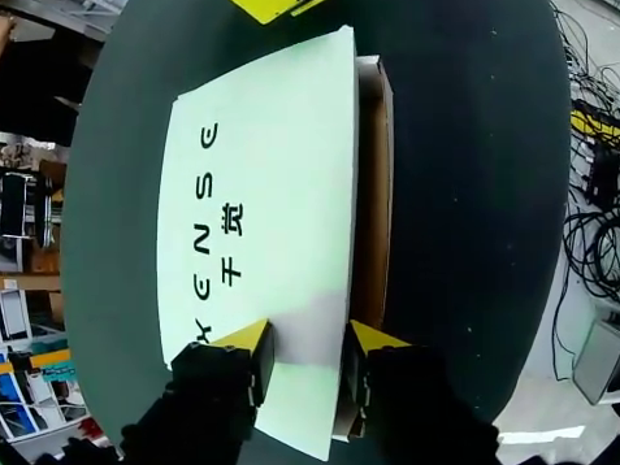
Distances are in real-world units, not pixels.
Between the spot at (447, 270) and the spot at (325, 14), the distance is 19.1 centimeters.
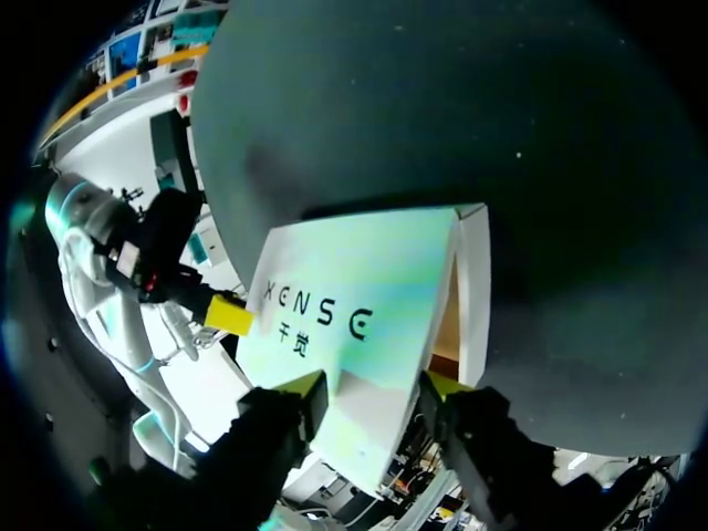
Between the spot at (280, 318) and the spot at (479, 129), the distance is 18.9 centimeters.
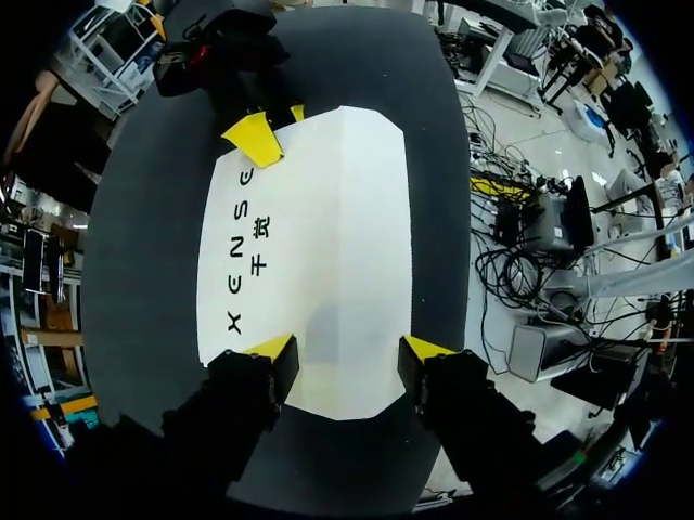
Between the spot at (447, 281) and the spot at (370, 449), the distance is 19.2 centimeters.
